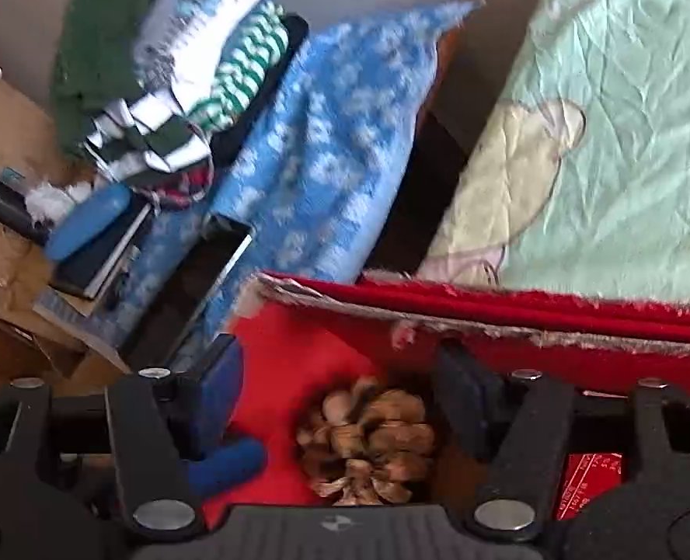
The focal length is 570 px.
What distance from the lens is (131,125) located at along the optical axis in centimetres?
52.4

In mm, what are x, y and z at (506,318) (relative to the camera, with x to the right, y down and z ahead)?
(40, 10, 140)

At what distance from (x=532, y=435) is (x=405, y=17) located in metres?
0.510

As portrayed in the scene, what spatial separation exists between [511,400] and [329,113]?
44.9cm

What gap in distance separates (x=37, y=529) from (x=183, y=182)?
569mm

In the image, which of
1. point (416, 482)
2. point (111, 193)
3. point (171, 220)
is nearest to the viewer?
point (416, 482)

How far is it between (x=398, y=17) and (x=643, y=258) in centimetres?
37.3

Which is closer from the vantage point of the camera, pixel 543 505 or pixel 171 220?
pixel 543 505

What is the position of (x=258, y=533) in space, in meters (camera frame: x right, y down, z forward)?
(-0.009, 0.027, 0.058)

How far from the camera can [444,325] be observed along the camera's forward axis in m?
0.152

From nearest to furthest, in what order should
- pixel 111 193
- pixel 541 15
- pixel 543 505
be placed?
pixel 543 505 → pixel 541 15 → pixel 111 193

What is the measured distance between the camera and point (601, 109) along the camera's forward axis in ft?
1.011

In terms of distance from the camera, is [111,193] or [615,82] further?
[111,193]

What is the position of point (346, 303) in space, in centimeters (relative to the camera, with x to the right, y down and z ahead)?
(0.1, 0.7, 17.5)

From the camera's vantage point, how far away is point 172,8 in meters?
0.496

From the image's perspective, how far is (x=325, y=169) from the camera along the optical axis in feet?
1.527

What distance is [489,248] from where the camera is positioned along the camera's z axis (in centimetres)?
31.4

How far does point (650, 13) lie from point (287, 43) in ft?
1.300

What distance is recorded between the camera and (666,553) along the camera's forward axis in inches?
1.95

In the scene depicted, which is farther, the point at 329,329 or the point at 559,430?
the point at 329,329

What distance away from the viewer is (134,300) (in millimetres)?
552

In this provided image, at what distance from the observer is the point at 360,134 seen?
0.461 m

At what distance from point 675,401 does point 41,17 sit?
1.369 meters
